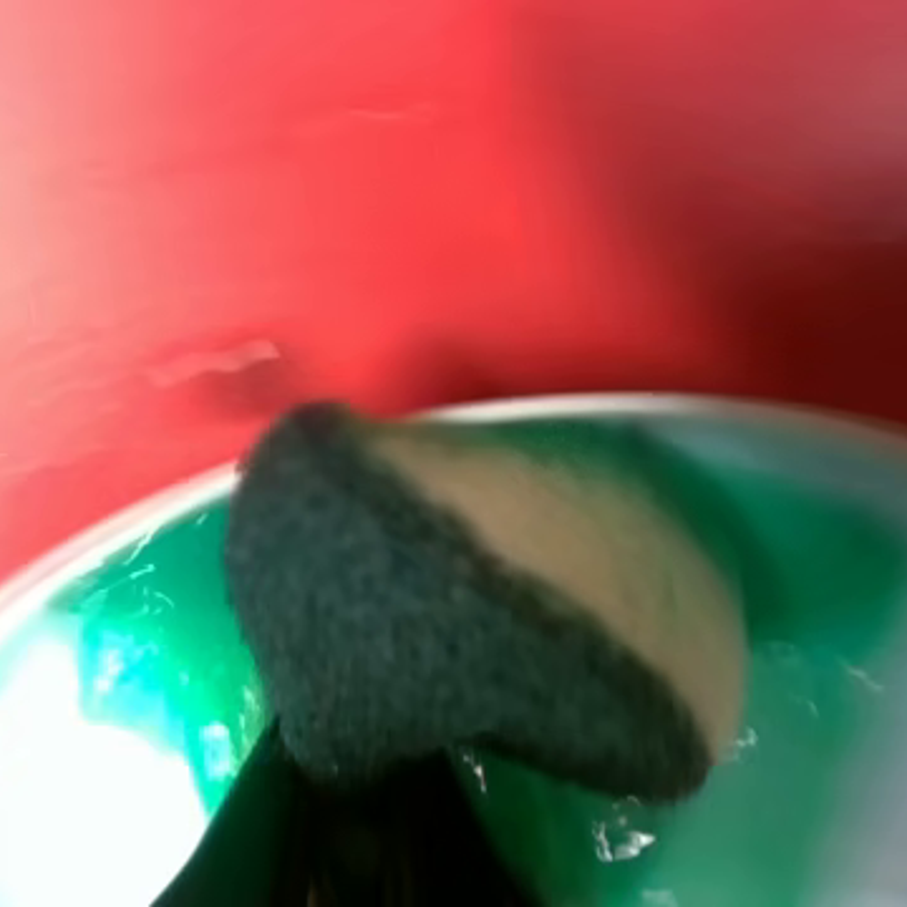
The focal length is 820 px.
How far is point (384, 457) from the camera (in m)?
0.09
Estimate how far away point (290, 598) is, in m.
0.09
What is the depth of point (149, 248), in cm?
9.0
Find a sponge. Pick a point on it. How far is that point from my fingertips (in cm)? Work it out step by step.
Where the fingertips would meet: at (344, 745), depth ~ 9.5 cm
Sponge: at (482, 588), depth ~ 9.0 cm
Forward = object depth - fingertip depth = 9.0 - 9.5 = -0.5 cm
Right of the fingertips ~ 1.5 cm
Down from the fingertips ~ -1.9 cm
Straight-line distance = sqrt(forward**2 + right**2 + down**2) = sqrt((-0.5)**2 + 1.5**2 + (-1.9)**2) = 2.5 cm
